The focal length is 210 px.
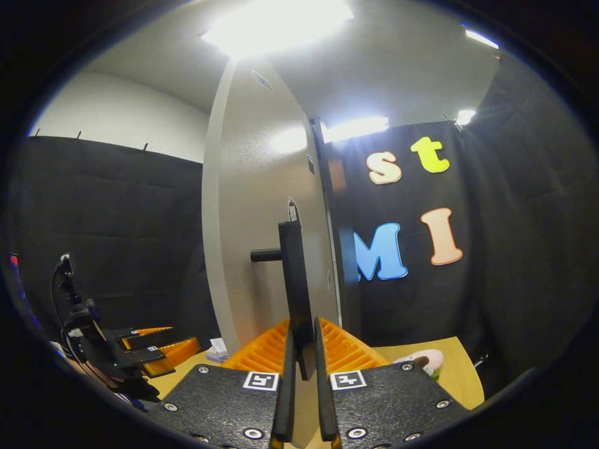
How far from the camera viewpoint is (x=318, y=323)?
4.83 inches

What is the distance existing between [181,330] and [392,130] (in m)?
1.766

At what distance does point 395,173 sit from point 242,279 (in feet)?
3.329

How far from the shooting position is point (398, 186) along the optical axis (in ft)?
2.914

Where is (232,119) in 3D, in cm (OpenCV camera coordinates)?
(-5.1, -9.1, 12.6)

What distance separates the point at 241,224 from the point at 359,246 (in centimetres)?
84.6

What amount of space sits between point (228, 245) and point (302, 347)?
0.283 ft

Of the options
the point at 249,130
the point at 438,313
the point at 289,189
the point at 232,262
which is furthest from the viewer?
the point at 438,313

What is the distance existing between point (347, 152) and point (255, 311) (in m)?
1.130

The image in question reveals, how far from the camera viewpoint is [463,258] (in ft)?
2.141

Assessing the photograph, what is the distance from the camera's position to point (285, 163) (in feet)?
0.749

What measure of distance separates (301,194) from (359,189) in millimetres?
782

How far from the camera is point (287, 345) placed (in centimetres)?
9.0

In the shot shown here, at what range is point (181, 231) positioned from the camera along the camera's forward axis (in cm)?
95.2

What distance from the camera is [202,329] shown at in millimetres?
888

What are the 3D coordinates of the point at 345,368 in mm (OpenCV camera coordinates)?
(20, 73, 66)

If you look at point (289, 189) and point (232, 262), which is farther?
point (289, 189)

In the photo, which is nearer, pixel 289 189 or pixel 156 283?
pixel 289 189

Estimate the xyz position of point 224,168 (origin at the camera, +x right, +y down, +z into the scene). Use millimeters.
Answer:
(-47, -40, 115)

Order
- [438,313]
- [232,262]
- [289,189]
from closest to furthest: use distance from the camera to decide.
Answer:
[232,262]
[289,189]
[438,313]

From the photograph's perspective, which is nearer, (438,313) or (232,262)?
(232,262)

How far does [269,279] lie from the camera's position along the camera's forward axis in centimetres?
14.3

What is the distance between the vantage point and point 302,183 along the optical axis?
0.286 meters
